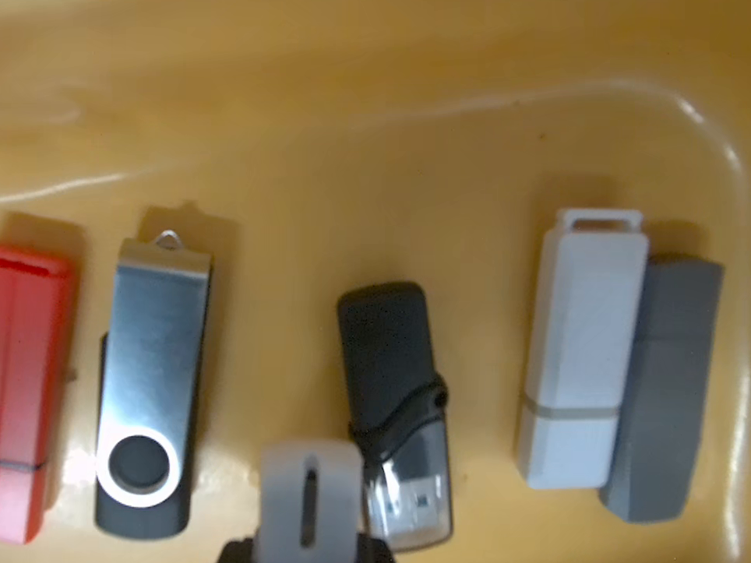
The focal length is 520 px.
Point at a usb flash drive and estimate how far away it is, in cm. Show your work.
Location: (397, 371)
Edge pixels: (385, 284), (413, 548)
Size in pixels = √((413 - 385)² + (548 - 284)²) = 265 px
Actual size ≈ 5.4 cm
Depth = focal length × actual size / size in pixels = 520 × 5.4 / 265 = 10.6 cm
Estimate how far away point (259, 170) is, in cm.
10.0
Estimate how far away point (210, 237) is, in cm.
10.3
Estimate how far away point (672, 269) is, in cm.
10.2
